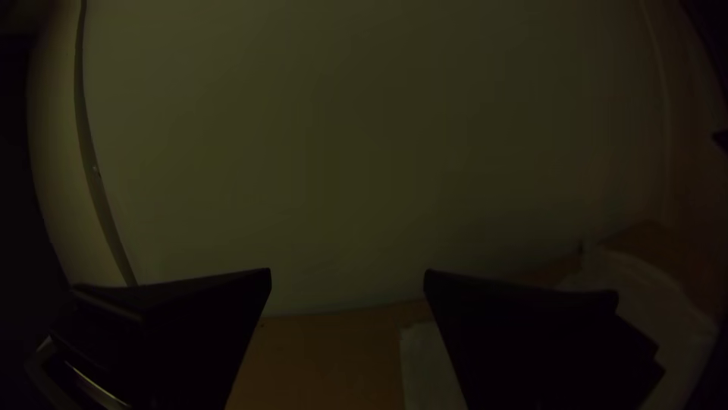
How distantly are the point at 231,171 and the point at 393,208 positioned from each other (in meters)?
0.288

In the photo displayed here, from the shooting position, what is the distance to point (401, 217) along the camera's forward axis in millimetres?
453

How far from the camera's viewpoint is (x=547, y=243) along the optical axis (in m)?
0.480

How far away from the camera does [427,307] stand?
0.454 metres

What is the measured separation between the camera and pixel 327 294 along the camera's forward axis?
0.502m

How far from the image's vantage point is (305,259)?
0.476m

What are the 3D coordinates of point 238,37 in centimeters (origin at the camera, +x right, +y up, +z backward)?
(-18.2, 28.5, -34.2)

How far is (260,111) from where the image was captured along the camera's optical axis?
389 mm

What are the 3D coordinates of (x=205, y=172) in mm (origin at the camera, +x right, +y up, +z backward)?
(-254, 63, -419)

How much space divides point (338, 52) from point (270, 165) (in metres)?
0.215

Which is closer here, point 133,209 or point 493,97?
point 493,97

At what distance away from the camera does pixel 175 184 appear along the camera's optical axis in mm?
426

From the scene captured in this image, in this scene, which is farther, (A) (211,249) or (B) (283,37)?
(A) (211,249)

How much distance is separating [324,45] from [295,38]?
50 mm

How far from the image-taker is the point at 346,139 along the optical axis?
0.407 m

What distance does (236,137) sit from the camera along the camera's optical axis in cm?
40.1

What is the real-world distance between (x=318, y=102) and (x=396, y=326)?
40.0cm

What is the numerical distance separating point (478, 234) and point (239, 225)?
455 mm

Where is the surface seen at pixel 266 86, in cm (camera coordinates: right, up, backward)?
(-13.0, 19.6, -37.5)

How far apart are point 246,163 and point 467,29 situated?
1.489 feet
